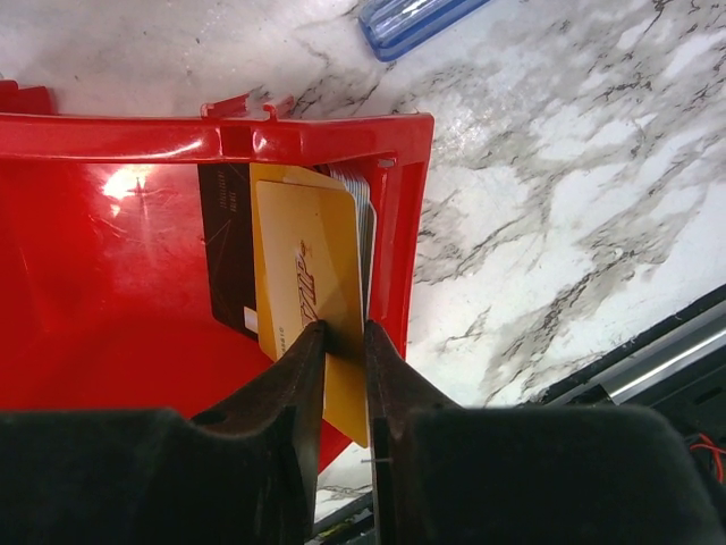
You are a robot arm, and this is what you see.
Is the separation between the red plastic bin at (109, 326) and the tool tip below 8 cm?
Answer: no
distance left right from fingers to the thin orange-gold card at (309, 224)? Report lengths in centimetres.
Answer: 1.2 cm to the left, more or less.
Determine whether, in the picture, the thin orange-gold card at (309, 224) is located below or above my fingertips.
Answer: In the picture, the thin orange-gold card at (309, 224) is above the fingertips.
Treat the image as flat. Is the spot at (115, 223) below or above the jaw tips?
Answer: The spot at (115, 223) appears above the jaw tips in the image.
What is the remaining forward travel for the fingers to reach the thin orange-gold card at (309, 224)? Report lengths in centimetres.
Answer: Around 2.1 cm to go.
